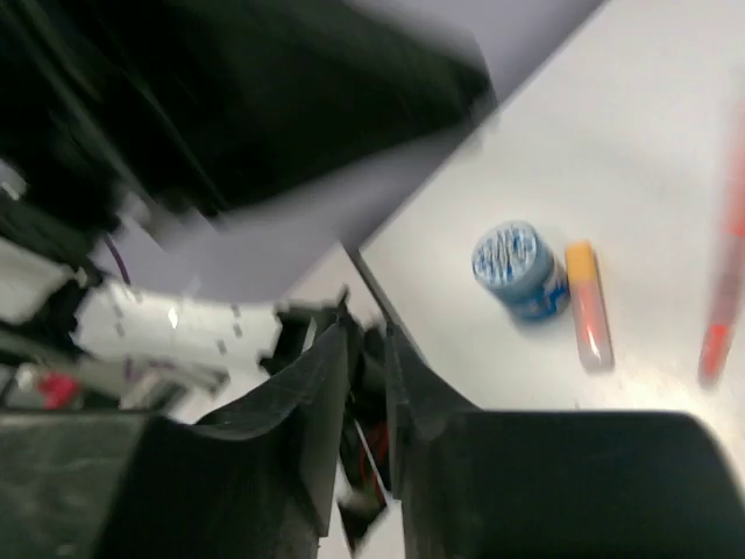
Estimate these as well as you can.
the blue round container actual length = 9 cm
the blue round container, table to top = 7 cm
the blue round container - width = 6 cm
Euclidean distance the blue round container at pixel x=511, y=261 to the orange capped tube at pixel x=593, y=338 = 9 cm
